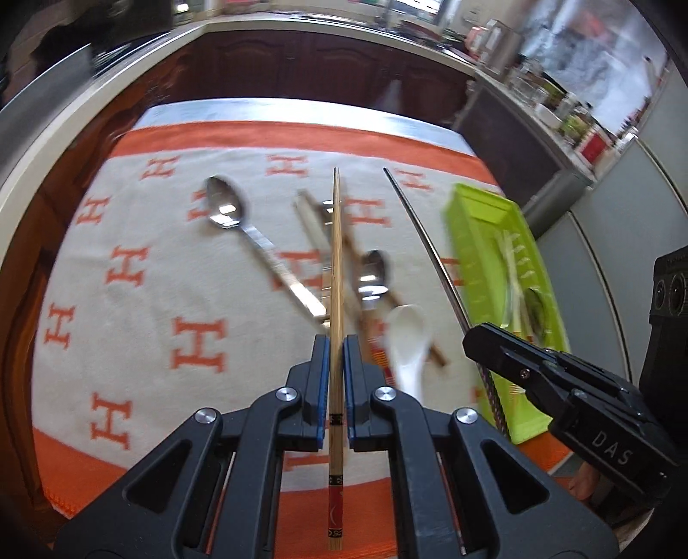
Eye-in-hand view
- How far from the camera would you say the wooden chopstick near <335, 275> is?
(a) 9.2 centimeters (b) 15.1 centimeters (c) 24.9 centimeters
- (b)
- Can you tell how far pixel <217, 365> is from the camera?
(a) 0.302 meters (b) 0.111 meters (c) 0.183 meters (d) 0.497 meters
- (c)
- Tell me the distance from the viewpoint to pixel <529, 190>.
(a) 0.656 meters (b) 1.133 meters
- (a)
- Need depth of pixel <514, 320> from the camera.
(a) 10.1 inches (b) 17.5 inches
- (a)
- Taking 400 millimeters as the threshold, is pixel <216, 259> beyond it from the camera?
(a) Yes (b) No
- (b)
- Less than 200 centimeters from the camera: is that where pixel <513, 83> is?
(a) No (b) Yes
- (b)
